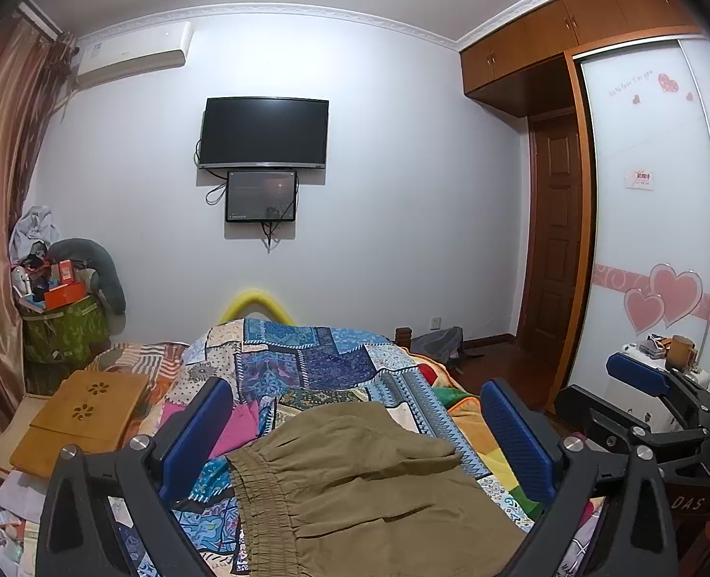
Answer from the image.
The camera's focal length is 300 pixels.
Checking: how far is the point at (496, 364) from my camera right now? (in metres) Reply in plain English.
Roughly 2.0 m from the viewpoint.
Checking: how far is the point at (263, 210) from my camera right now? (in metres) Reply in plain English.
Roughly 1.5 m from the viewpoint.
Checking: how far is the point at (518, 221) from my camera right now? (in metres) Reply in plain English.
Roughly 2.2 m from the viewpoint.
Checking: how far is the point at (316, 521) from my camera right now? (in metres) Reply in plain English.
Roughly 0.3 m from the viewpoint.
